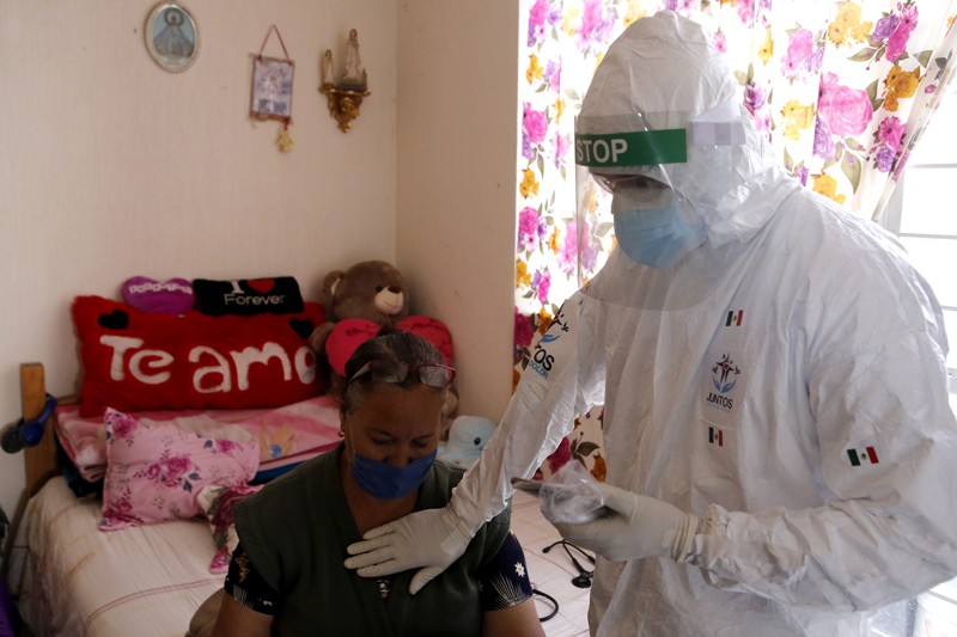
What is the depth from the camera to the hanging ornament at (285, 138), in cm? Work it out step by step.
Opposite edges: (281, 124), (288, 152)
True size across the line of sight ≈ 11.2 cm
Size in the image = √((288 - 281)² + (152 - 124)²) = 29 px
Focal length ≈ 780 px
Distance from the camera = focal length · true size / size in the image = 780 · 11.2 / 29 = 301.2 cm
